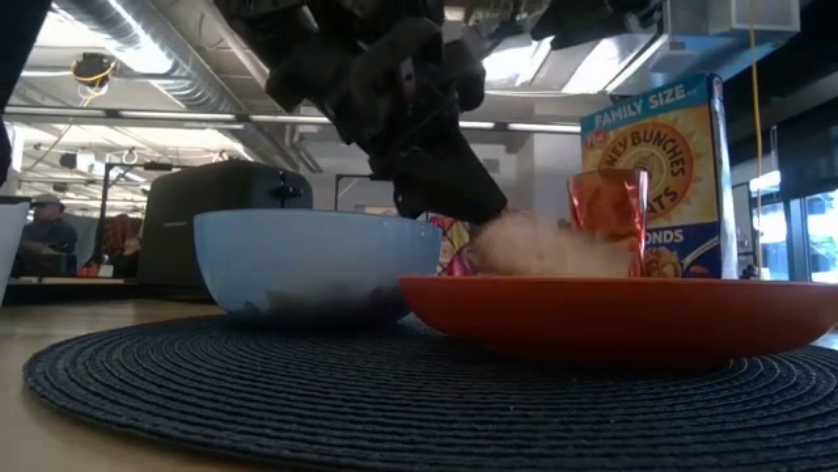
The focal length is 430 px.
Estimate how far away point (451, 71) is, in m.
0.306
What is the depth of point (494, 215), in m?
0.296
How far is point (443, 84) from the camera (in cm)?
31.3
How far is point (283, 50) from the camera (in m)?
0.351
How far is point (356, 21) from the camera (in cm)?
33.0
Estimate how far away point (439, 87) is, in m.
0.313
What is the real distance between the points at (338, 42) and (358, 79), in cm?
12.6
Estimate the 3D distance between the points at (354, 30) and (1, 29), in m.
0.318
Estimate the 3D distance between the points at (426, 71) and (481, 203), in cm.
10.7
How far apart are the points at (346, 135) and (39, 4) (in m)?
0.331
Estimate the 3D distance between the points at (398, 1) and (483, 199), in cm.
17.2
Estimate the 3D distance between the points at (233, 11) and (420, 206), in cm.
20.9
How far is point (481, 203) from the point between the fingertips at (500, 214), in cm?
2.0
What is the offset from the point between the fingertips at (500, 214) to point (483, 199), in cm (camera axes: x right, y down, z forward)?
-1.3, -0.8, -1.3
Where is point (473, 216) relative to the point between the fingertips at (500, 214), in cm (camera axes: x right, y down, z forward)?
-1.7, 0.1, 1.2
